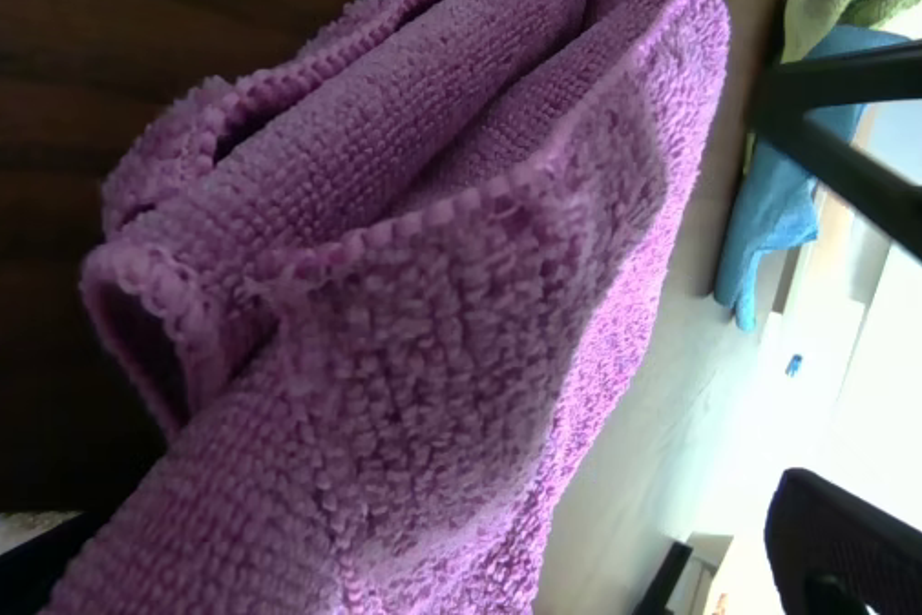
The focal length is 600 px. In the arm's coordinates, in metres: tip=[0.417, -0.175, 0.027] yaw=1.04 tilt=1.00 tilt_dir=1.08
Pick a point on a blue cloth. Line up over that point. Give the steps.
Blue cloth: at (775, 214)
Where the gripper would land: (303, 412)
Offset right in the picture ≈ 0.377 m
Offset up in the picture ≈ -0.050 m, after correcting for the viewing angle (in raw pixels, the point is above the landing spot)
Picture right, in the arm's axes = (cos(yaw), sin(yaw)) = (cos(1.04), sin(1.04)) = (0.506, 0.862)
Picture up, in the arm's axes = (-sin(yaw), cos(yaw)) = (-0.862, 0.506)
Move = offset right * picture right + offset up * picture up = 0.377 * (0.506, 0.862) + (-0.050) * (-0.862, 0.506) = (0.234, 0.300) m
New position = tip + move = (0.417, -0.175) + (0.234, 0.300) = (0.651, 0.125) m
Distance to move = sqrt(0.234^2 + 0.300^2) = 0.380 m
Lined up before moving (within 0.02 m)? 0.380 >= 0.02, so no
